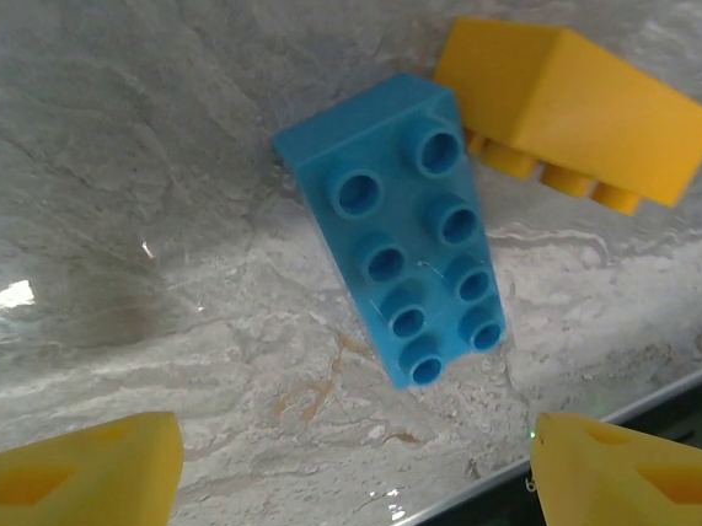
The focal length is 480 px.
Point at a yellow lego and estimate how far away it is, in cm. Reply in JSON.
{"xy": [577, 108], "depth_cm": 7.9}
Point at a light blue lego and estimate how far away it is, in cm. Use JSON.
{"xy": [405, 243], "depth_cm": 9.6}
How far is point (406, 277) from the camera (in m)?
0.100
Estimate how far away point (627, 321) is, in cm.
17.0
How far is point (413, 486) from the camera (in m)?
0.172
